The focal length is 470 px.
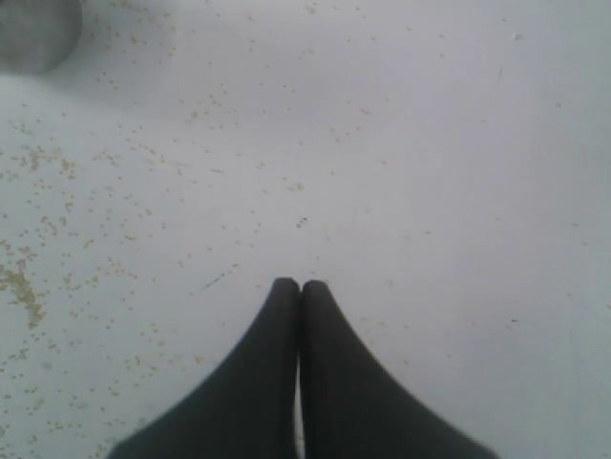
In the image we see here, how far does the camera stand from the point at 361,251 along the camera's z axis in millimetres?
294

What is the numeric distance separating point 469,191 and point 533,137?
57mm

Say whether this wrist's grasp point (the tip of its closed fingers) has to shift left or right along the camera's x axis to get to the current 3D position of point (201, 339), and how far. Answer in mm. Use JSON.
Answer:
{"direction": "left", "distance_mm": 60}

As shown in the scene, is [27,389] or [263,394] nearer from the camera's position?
[263,394]

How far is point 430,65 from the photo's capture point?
0.32 meters

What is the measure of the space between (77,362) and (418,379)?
20.0 centimetres

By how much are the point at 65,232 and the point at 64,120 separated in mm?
71

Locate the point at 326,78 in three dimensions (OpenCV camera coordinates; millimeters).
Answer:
(15, -87, 309)

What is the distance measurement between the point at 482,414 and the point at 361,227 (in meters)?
0.13

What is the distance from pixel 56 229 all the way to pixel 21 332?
2.42 inches

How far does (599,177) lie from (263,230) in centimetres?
22.1

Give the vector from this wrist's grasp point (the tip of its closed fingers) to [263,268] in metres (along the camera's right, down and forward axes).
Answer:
(-0.025, 0.003, 0.169)

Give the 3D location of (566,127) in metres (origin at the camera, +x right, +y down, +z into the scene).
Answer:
(0.173, -0.055, 0.313)

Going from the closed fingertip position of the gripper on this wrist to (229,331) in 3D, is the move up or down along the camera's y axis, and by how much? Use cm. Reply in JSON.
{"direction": "down", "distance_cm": 4.0}

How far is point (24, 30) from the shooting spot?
25.1 cm

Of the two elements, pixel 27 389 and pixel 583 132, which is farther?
pixel 583 132

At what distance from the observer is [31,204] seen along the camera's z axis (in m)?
0.29

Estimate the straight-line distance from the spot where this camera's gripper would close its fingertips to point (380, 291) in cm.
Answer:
17.8

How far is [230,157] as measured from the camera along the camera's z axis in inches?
11.75

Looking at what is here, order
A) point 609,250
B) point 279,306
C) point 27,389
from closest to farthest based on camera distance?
point 279,306 → point 27,389 → point 609,250

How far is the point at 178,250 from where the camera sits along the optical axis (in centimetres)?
28.8

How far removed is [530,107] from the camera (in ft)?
1.03

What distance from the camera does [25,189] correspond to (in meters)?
0.29

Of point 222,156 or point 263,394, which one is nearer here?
point 263,394

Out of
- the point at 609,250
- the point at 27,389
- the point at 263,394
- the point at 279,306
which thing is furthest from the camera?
the point at 609,250

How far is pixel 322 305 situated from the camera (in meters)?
0.10

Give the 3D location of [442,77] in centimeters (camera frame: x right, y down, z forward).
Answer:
(9.2, -8.9, 31.4)
